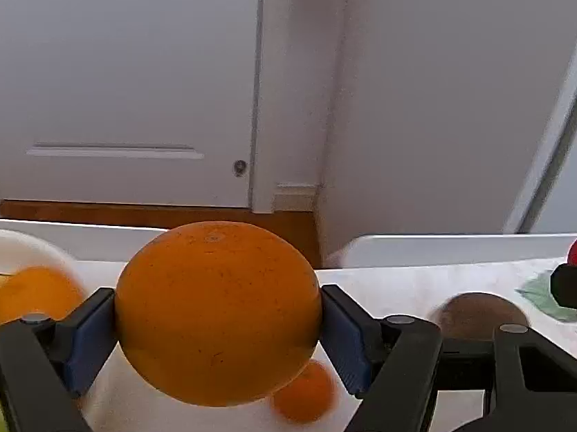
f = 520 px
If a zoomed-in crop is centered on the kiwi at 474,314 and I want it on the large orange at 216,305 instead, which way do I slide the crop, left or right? left
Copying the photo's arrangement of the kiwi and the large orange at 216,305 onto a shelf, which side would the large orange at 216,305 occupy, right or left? left
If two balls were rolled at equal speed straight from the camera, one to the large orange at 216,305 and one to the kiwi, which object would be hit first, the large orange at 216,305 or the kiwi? the large orange
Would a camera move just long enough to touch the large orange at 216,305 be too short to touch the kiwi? yes
